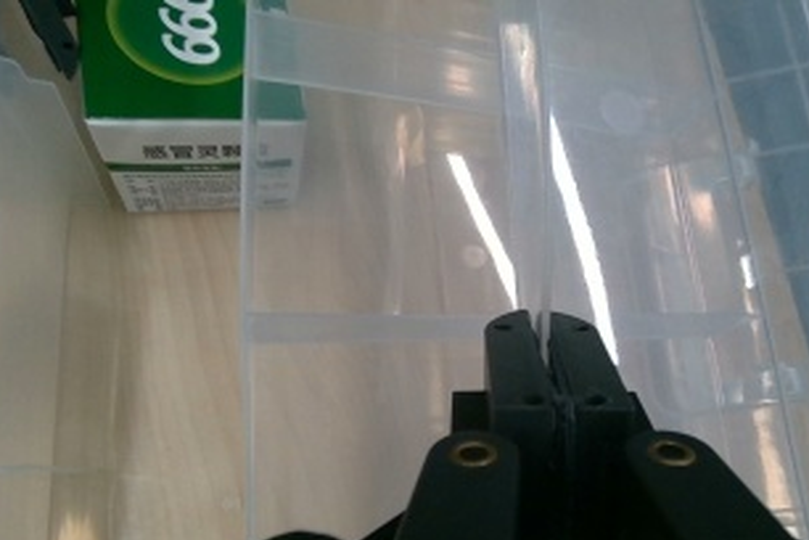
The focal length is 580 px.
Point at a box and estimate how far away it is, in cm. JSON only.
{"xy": [159, 46], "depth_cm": 22.2}
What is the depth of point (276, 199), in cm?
28.5
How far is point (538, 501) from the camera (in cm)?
8.3
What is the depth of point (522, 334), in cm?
11.3
